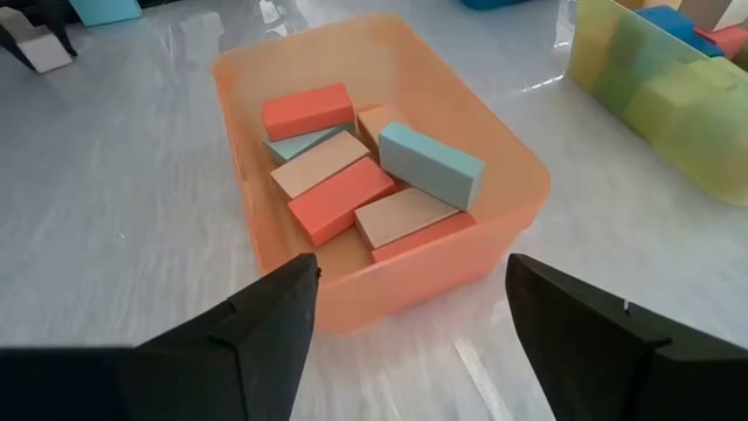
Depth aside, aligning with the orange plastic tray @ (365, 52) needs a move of 1.7cm to the left and 6.6cm up.
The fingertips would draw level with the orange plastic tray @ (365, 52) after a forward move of 19.4cm.
